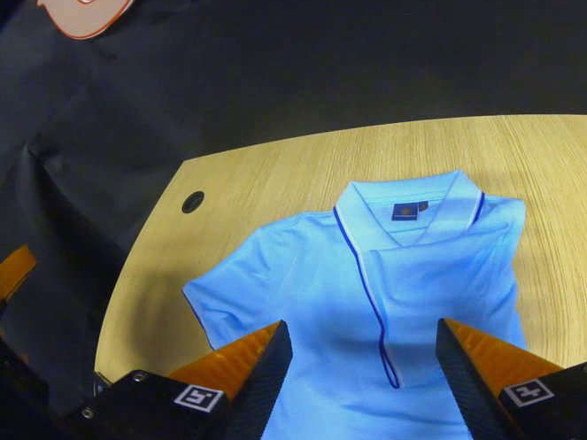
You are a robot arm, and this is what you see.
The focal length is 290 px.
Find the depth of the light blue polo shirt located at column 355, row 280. 284 mm from the camera.
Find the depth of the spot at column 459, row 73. 305 mm from the camera.
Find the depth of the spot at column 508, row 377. 65 mm from the camera.
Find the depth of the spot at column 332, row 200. 391 mm from the camera.
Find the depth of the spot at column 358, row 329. 250 mm from the camera.
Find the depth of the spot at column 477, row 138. 343 mm from the camera.
